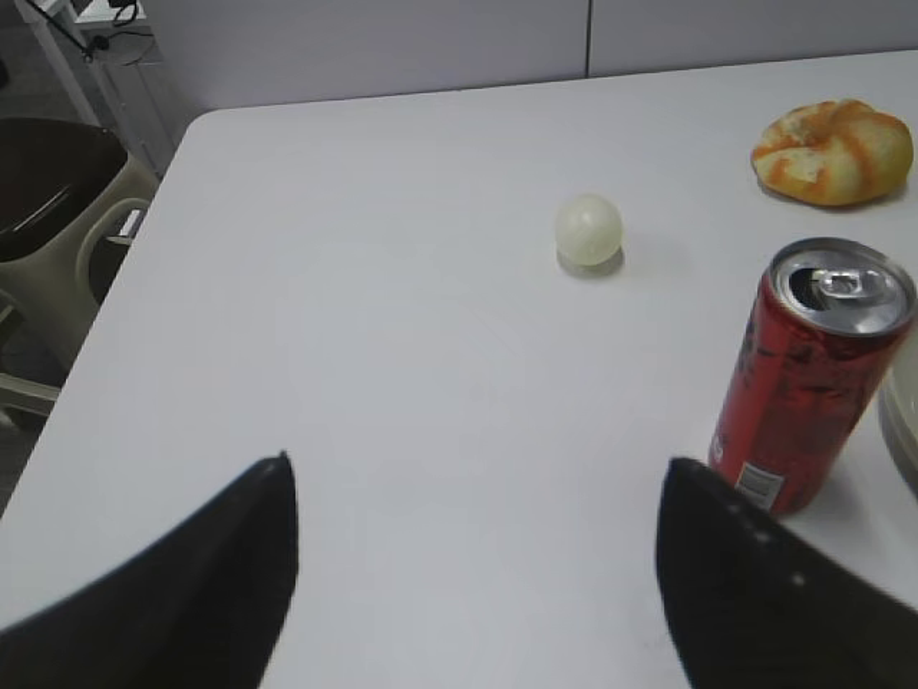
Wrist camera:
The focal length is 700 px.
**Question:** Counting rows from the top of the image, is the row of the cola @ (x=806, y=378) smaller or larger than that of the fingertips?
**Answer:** smaller

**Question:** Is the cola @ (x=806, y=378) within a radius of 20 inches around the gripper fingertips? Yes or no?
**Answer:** yes

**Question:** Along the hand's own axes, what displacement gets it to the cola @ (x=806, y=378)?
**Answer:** right by 5.3 inches, then down by 1.9 inches, then forward by 6.3 inches

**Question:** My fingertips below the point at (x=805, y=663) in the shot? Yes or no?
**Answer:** no

